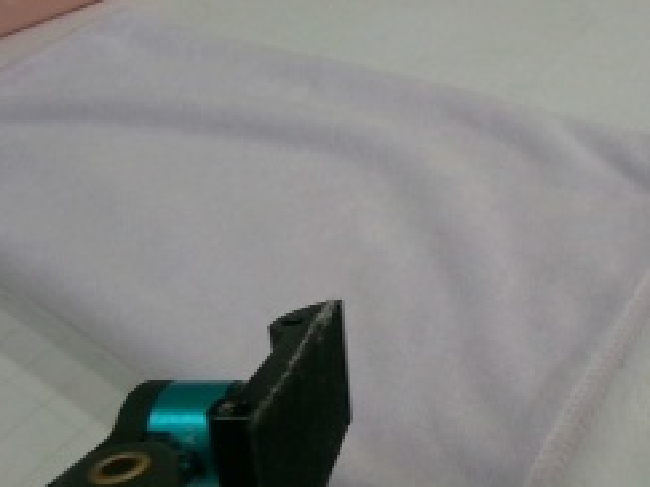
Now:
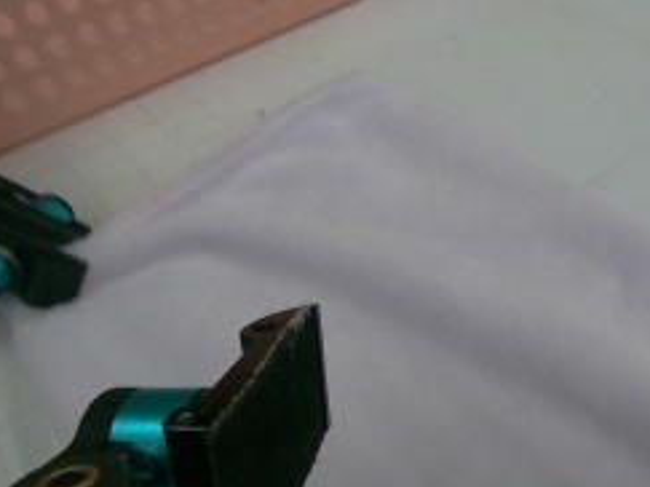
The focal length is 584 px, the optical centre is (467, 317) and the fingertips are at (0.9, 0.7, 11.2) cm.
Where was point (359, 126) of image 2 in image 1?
[127, 42]
